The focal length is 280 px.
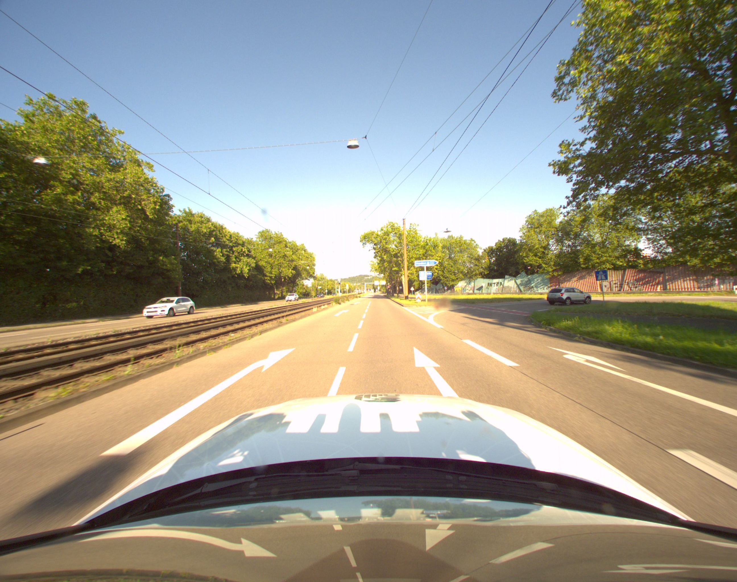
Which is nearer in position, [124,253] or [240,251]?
[124,253]

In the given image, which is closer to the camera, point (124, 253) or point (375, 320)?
point (375, 320)

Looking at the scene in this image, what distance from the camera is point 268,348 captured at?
763 centimetres

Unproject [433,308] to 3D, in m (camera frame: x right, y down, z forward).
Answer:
(5.30, 1.64, 24.37)

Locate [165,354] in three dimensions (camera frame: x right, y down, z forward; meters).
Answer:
(-5.40, 1.68, 7.17)

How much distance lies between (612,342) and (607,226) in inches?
2319

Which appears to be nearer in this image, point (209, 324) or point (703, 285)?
point (209, 324)

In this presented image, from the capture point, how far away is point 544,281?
59007 mm

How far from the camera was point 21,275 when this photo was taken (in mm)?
20201

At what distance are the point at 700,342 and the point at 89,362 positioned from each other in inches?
554

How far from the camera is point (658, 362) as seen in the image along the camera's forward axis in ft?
18.9

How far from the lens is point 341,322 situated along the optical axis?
13747mm

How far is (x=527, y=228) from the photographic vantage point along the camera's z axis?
57.9 metres

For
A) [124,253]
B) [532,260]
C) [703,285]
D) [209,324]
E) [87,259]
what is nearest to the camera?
[209,324]

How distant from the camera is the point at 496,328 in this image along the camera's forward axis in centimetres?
1146

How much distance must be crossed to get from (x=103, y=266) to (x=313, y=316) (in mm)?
22100

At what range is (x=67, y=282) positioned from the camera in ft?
81.1

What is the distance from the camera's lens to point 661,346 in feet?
20.5

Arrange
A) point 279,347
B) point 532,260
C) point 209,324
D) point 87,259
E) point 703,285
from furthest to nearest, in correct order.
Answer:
point 532,260
point 703,285
point 87,259
point 209,324
point 279,347

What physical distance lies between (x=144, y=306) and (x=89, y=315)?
629cm

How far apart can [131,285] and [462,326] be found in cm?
3555

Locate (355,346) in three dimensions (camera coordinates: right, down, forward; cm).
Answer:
(-51, 157, 770)

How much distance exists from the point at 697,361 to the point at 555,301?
23.7 m
